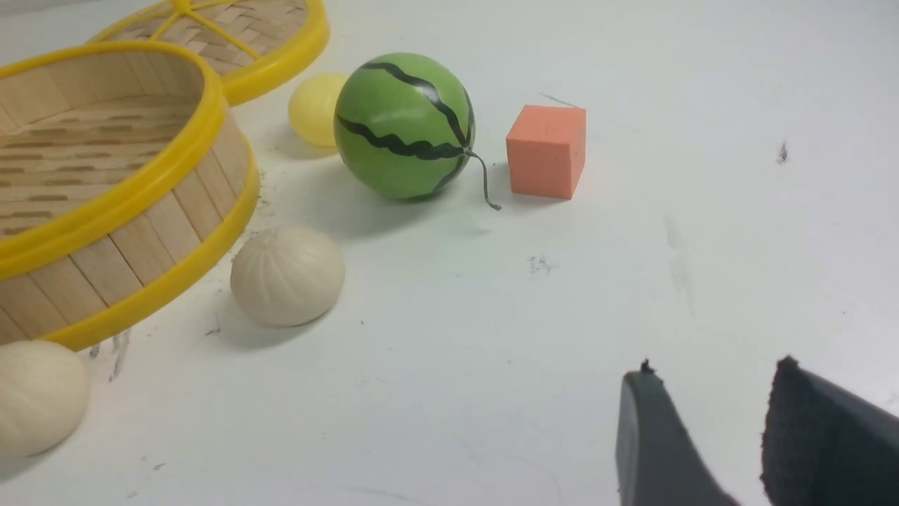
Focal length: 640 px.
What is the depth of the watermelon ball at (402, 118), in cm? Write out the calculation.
Actual size ≈ 7.6 cm
Edges: (385, 55), (423, 196)
Size in the image = √((423 − 385)² + (196 − 55)²) = 146 px
Depth = focal length × actual size / size in the image = 640 × 7.6 / 146 = 33.3 cm
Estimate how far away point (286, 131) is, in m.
0.443
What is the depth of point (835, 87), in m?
0.383
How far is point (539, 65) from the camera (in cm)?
45.4
